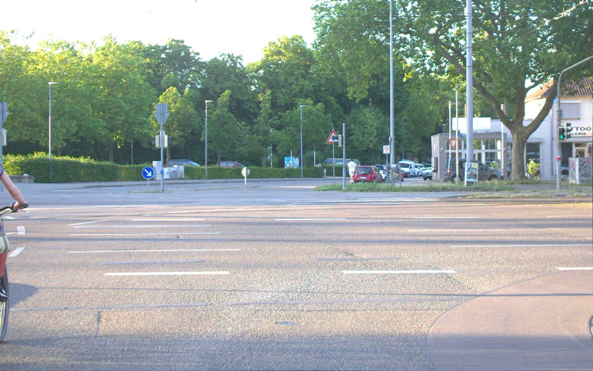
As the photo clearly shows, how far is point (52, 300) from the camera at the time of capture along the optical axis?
36.6 feet

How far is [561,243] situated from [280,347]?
10262mm

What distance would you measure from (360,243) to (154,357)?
32.1 feet

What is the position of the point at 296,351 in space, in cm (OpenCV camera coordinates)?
(1, 135, 846)

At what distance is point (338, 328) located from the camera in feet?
31.5

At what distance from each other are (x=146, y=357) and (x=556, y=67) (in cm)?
4537

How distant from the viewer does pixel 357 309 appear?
1068cm

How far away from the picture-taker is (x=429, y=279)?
13.4 meters

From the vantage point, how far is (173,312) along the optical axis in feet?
34.1

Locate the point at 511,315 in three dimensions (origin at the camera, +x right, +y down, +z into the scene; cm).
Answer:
(213, 131, 1040)

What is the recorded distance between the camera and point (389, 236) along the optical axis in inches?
740

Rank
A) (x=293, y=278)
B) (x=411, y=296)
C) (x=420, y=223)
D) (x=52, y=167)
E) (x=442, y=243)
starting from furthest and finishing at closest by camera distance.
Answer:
(x=52, y=167) > (x=420, y=223) > (x=442, y=243) > (x=293, y=278) > (x=411, y=296)

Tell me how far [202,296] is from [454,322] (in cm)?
295

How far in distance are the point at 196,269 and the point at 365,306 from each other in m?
3.59

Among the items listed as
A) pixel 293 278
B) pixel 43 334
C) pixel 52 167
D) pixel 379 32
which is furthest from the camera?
pixel 52 167

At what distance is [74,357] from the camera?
797 cm

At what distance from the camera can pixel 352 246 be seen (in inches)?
668

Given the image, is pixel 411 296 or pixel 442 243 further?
pixel 442 243

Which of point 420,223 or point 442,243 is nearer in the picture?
point 442,243

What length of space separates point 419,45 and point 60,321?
4578 cm

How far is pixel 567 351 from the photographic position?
8.59 metres

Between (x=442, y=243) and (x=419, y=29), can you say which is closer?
(x=442, y=243)

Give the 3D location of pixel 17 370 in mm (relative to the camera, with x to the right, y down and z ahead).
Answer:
(-1982, 1340, 7566)
